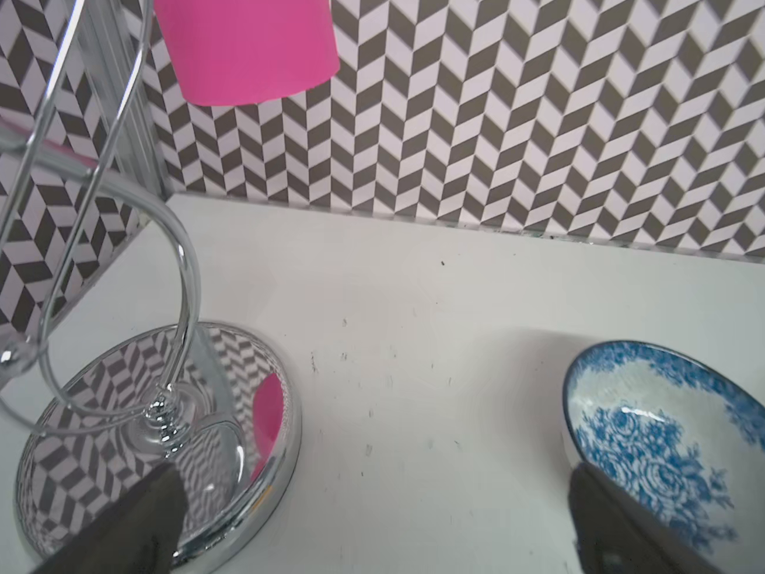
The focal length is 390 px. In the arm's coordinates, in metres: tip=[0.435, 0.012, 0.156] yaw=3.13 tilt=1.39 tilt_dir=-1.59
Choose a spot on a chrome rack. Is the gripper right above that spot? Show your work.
Chrome rack: pixel (157, 437)
Where the gripper would land: below the image
Offset right in the image ≈ -0.106 m
Offset up in the image ≈ 0.072 m
Image right, in the arm's axes = (cos(yaw), sin(yaw)) = (cos(3.13), sin(3.13)) = (-1.000, 0.012)
Image up, in the arm's axes = (-sin(yaw), cos(yaw)) = (-0.012, -1.000)
Move = offset right × image right + offset up × image up = -0.106 × (-1.000, 0.012) + 0.072 × (-0.012, -1.000) = (0.105, -0.073) m
Target = tip + move = (0.435, 0.012) + (0.105, -0.073) = (0.540, -0.061) m
Length of the move = √(0.105² + (-0.073)²) = 0.128 m
Lined up (within 0.02 m)? 0.128 ≥ 0.02, so no
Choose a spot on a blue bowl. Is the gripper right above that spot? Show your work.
Blue bowl: pixel (698, 449)
Where the gripper would land: below the image
Offset right in the image ≈ 0.203 m
Offset up in the image ≈ 0.066 m
Image right, in the arm's axes = (cos(yaw), sin(yaw)) = (cos(3.13), sin(3.13)) = (-1.000, 0.012)
Image up, in the arm's axes = (-sin(yaw), cos(yaw)) = (-0.012, -1.000)
Move = offset right × image right + offset up × image up = 0.203 × (-1.000, 0.012) + 0.066 × (-0.012, -1.000) = (-0.204, -0.064) m
Target = tip + move = (0.435, 0.012) + (-0.204, -0.064) = (0.231, -0.052) m
Length of the move = √((-0.204)² + (-0.064)²) = 0.214 m
Lined up (within 0.02 m)? 0.214 ≥ 0.02, so no
